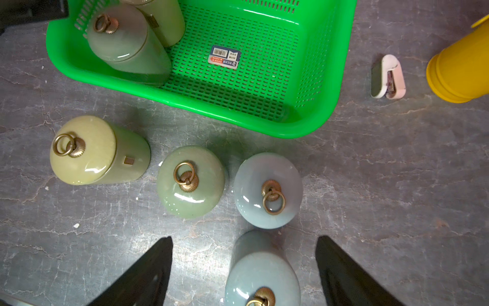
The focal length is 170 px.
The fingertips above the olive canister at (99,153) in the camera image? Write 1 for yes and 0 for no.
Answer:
0.
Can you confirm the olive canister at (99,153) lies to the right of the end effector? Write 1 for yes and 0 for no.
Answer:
0
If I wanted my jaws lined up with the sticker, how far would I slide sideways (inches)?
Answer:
Should be 1.3 inches to the left.
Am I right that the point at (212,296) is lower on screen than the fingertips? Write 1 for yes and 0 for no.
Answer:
1.
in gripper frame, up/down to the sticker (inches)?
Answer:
It's 3.6 inches up.
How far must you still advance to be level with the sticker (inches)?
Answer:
11.5 inches ahead.
